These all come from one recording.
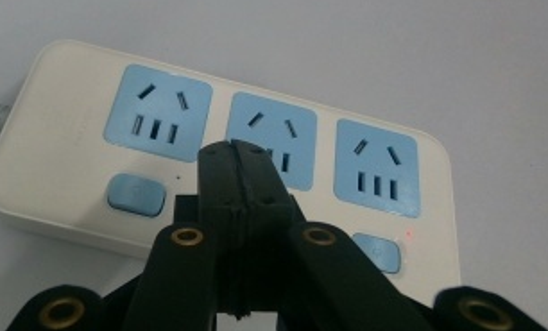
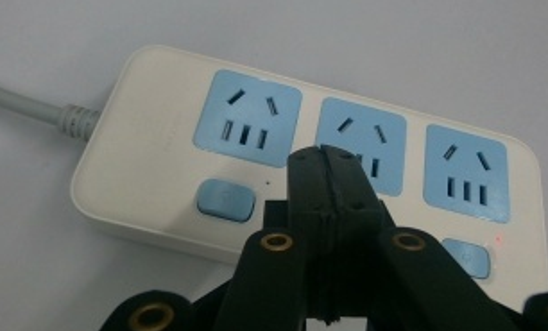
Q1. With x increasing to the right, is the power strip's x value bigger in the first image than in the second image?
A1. no

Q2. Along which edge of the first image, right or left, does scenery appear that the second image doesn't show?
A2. right

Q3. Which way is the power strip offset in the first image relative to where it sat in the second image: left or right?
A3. left

